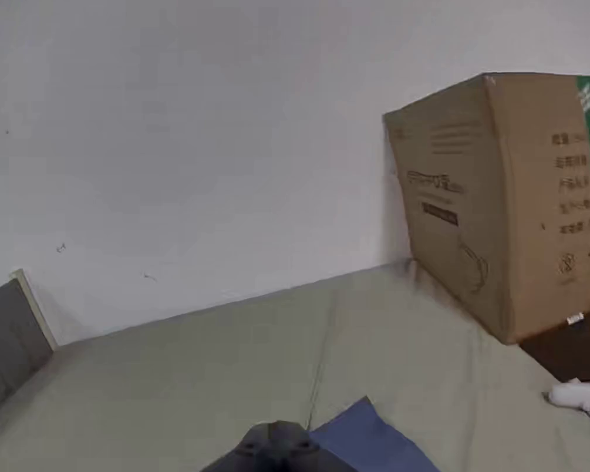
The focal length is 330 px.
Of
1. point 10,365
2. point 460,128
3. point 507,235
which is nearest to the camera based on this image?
point 507,235

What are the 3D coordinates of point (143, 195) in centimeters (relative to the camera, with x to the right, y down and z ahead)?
(-51.7, -15.4, 107.2)

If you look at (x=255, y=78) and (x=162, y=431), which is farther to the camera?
(x=255, y=78)

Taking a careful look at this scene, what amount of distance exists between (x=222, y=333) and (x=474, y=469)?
0.742 m

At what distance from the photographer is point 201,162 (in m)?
1.060

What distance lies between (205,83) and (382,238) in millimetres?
787

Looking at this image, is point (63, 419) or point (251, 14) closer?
point (63, 419)

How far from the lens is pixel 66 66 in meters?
0.951

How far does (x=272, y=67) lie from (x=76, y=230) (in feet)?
2.987

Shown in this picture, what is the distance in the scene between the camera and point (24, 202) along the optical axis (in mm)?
1046

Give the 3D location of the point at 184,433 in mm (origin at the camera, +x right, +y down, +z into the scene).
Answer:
(-203, 360, 515)

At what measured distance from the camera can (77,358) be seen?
0.978 m

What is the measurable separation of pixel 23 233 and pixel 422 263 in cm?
152.1

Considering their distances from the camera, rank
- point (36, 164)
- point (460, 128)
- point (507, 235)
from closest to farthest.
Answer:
point (507, 235) → point (460, 128) → point (36, 164)

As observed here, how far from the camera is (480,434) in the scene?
37.2cm

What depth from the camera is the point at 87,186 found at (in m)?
1.053

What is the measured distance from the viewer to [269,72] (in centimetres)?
100.6

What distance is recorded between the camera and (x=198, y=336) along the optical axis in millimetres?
923

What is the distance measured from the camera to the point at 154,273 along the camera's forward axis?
112.9cm

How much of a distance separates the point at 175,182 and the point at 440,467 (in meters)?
1.057

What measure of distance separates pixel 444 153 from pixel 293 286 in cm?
66.5

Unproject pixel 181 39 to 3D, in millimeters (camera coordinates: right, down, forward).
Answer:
(-359, -674, 965)
